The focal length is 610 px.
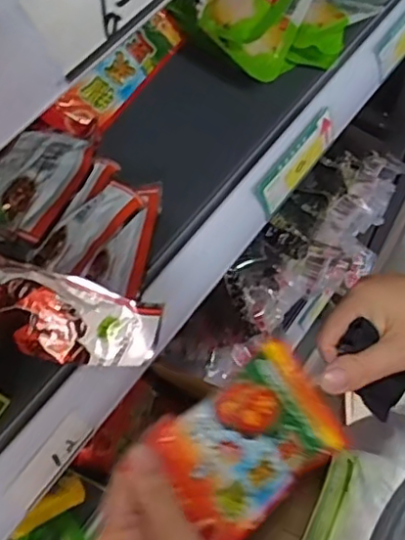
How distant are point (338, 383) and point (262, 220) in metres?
0.125

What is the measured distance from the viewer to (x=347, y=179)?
2.298 feet

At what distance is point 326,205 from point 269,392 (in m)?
0.324

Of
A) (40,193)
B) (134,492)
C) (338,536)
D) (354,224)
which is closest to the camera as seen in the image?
(40,193)

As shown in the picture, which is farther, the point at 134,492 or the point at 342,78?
the point at 342,78

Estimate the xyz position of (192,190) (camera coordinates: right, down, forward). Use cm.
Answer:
(-0.7, -5.7, 42.7)

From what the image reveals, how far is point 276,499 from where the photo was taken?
0.432 metres

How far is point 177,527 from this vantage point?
1.231 feet

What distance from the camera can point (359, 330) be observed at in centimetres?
41.5

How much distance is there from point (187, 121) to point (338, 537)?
0.331 m

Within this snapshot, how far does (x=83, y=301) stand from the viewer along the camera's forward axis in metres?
0.339

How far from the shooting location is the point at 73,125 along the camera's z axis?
16.91 inches

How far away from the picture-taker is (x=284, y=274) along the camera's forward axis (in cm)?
67.9

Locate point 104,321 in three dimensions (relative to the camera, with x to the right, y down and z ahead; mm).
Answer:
(-54, 28, 344)

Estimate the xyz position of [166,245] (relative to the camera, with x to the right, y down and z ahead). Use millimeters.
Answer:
(-23, -17, 394)

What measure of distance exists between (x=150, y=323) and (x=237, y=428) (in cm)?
12.1

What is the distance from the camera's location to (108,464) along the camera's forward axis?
1.711ft

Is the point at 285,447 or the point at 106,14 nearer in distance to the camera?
the point at 106,14

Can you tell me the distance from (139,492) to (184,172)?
0.212 metres

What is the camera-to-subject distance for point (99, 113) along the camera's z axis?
1.436 feet

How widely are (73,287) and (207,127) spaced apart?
185mm

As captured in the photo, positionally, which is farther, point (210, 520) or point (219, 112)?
point (219, 112)

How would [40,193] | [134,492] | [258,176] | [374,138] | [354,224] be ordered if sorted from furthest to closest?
[374,138] > [354,224] > [258,176] > [134,492] > [40,193]
